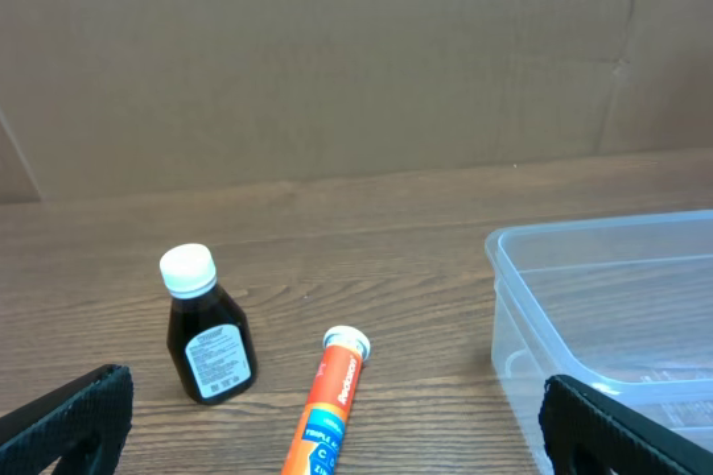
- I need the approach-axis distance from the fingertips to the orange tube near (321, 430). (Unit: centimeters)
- 9.7cm
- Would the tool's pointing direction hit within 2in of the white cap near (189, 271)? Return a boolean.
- false
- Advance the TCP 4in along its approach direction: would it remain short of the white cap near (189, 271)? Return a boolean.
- true
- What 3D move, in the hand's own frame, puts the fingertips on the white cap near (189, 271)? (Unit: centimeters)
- left by 8.5cm, then down by 5.5cm, then forward by 14.7cm
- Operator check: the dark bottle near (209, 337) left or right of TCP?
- left
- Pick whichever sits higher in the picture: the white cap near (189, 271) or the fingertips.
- the white cap near (189, 271)
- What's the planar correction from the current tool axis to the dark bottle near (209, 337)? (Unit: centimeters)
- left by 7.8cm, then down by 10.0cm
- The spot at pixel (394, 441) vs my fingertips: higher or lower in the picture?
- lower
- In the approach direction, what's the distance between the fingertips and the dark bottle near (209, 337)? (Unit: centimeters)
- 14.2cm
